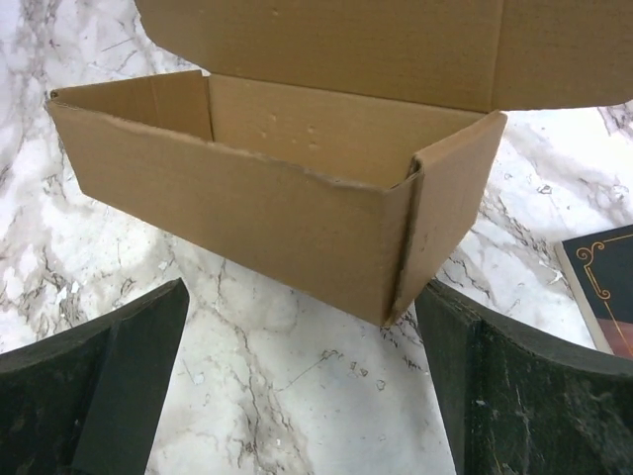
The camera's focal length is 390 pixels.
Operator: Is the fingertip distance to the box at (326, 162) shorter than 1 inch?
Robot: nope
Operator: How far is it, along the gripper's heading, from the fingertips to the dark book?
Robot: 2.0 inches
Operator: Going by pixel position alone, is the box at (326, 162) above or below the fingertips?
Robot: above
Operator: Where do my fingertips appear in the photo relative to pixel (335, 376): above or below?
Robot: above
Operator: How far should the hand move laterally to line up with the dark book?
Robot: right 6.8 inches
